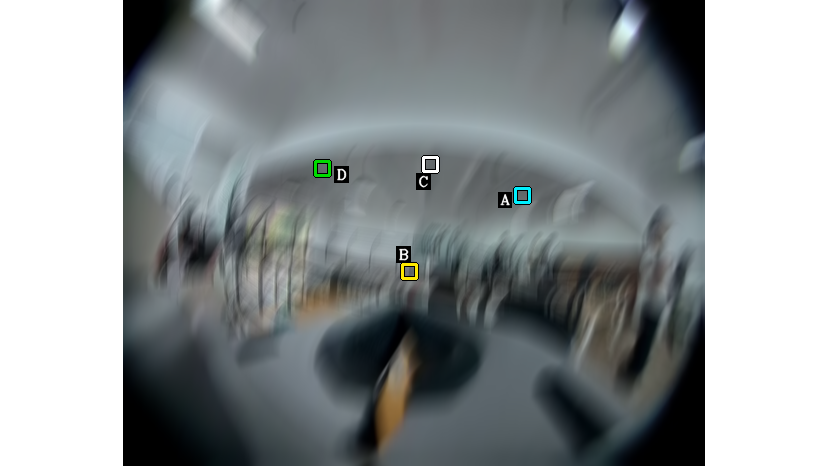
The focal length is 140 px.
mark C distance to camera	3.9 meters
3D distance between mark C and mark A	3.6 meters
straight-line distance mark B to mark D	5.6 meters
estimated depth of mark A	4.2 meters
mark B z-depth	6.5 meters
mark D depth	4.1 meters
